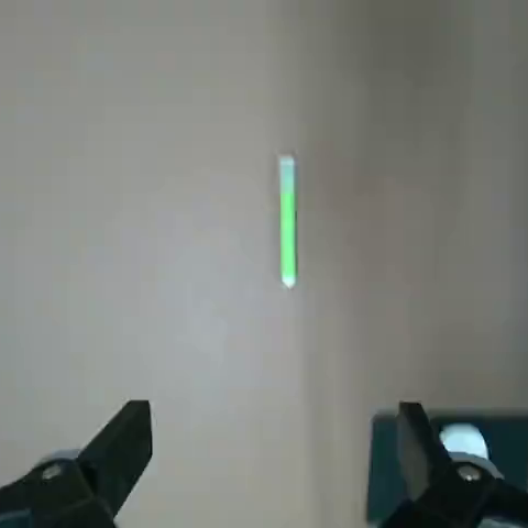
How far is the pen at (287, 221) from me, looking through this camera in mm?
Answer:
The distance from the camera to the pen at (287, 221) comes out to 444 millimeters.
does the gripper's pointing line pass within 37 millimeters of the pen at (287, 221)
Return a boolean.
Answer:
False
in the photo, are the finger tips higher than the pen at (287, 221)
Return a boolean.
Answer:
False.
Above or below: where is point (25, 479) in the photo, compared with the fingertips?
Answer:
Point (25, 479) appears below the fingertips in the photo.
